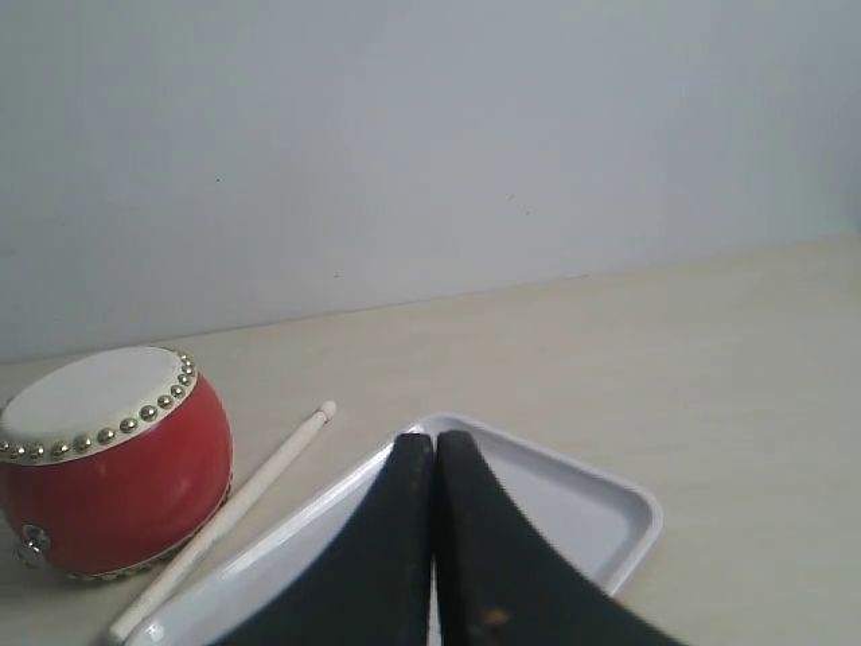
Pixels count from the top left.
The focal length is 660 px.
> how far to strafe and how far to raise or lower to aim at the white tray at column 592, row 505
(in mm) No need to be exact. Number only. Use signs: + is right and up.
(100, -184)
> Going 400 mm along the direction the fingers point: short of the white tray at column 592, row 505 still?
No.
